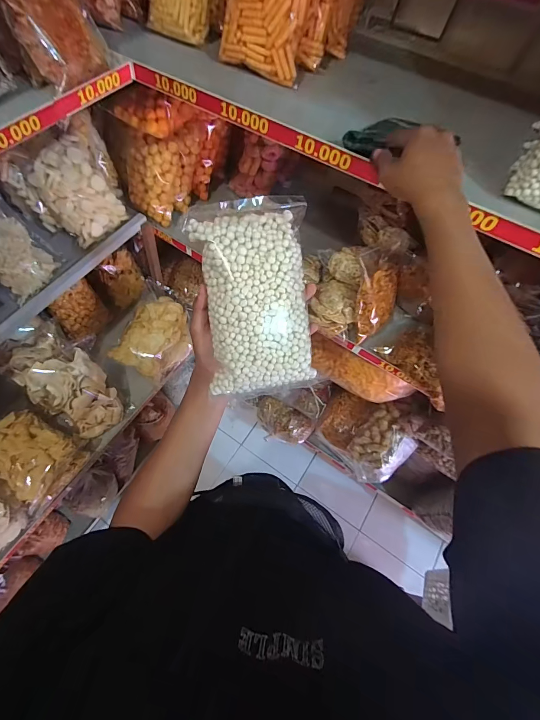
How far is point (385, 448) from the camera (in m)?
0.913
